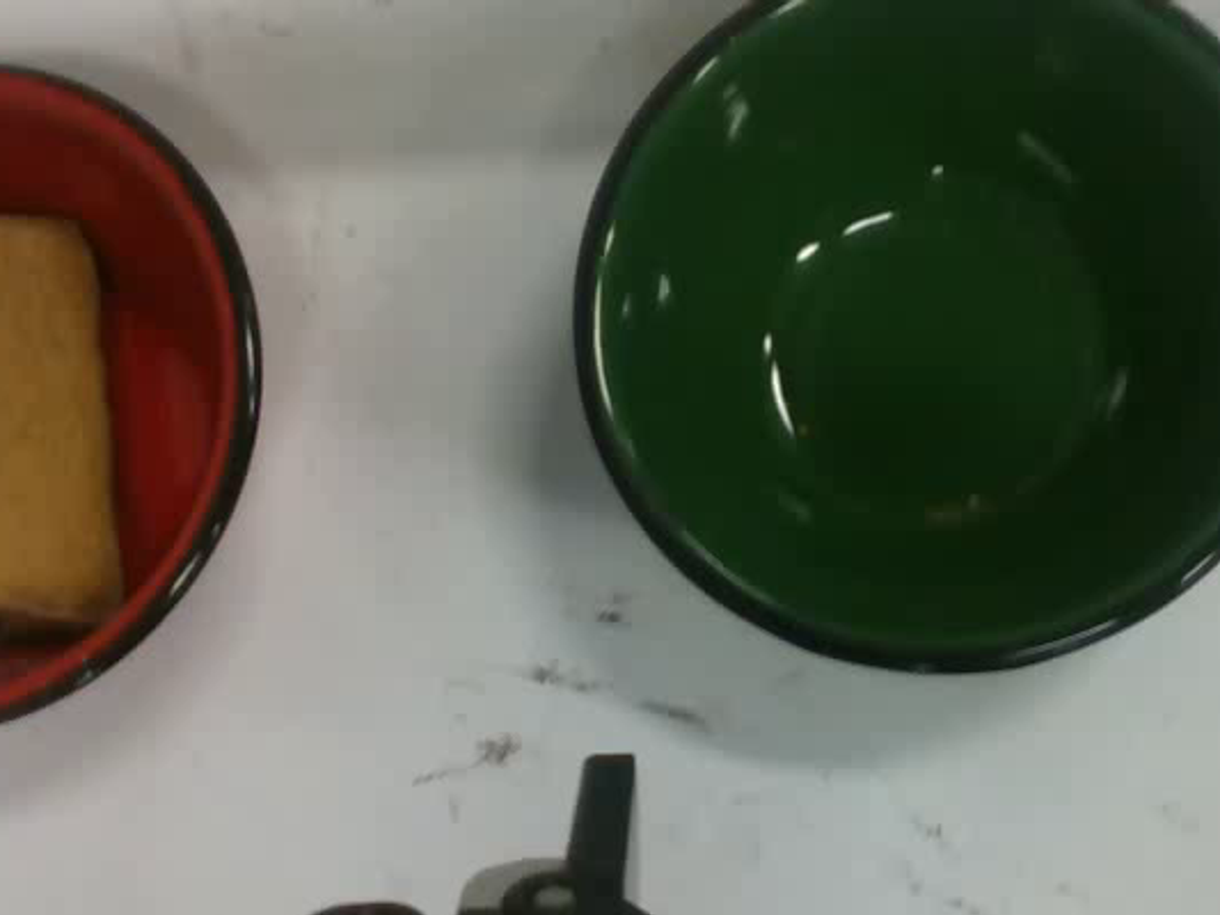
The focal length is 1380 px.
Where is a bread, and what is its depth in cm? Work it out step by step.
Position in the image: (30, 412)
Opposite edges: (48, 220), (48, 625)
Apparent span = 625 − 220 = 405 px
Actual span ≈ 10.2 cm
Depth = focal length × actual span ÷ apparent span = 1380 × 10.2 ÷ 405 = 34.8 cm
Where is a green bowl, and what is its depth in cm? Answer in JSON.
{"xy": [957, 321], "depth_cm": 34.8}
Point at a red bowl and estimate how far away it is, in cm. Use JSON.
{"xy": [186, 412], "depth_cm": 36.6}
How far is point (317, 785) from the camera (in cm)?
37.0
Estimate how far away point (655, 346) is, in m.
0.32
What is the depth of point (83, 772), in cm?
37.8
